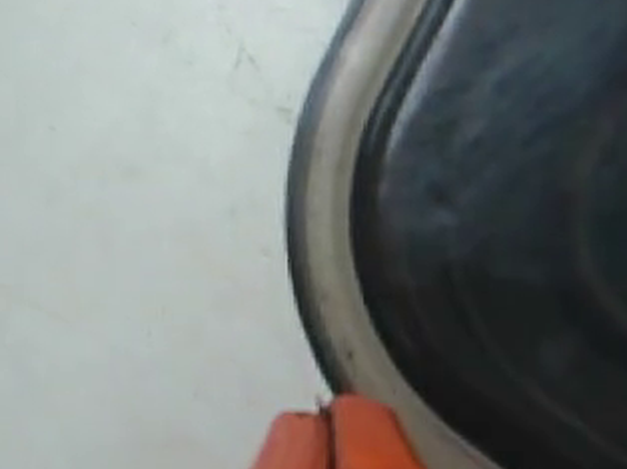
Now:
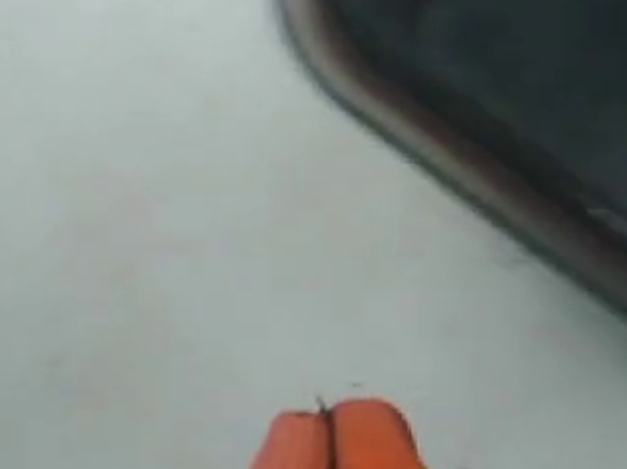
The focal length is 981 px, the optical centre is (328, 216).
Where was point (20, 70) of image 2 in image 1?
[78, 296]
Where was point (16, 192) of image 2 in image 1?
[79, 451]
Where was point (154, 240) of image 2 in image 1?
out of view
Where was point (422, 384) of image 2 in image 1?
out of view
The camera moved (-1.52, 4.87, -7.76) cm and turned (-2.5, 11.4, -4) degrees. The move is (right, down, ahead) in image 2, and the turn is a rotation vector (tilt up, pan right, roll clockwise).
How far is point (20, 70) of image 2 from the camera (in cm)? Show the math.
In image 1: (78, 296)
Lens distortion: small
With the camera's turn undone = (78, 296) rotated by (2.5, -11.4, 4) degrees = (-147, 231)
Disparity in x = -147 - 20 = -167 px
Pixels from centre = -147 - 328 = -475 px
Depth = (focal length * move right - pixels from centre * move ahead) / disparity = (981 * (-1.52) - (-475) * (-7.76)) / (-167) = (-1491.12 - 3686) / (-167) = -5177.12 / (-167) = 31.0 cm
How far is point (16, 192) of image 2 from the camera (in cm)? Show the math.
In image 1: (79, 451)
Lens distortion: small
With the camera's turn undone = (79, 451) rotated by (2.5, -11.4, 4) degrees = (-155, 396)
Disparity in y = 396 - 192 = 204 px
Pixels from centre = 396 - 216 = 180 px
Depth = (focal length * move down - pixels from centre * move ahead) / disparity = (981 * 4.87 - 180 * (-7.76)) / 204 = (4777.47 - (-1396.8)) / 204 = 6174.27 / 204 = 30.3 cm
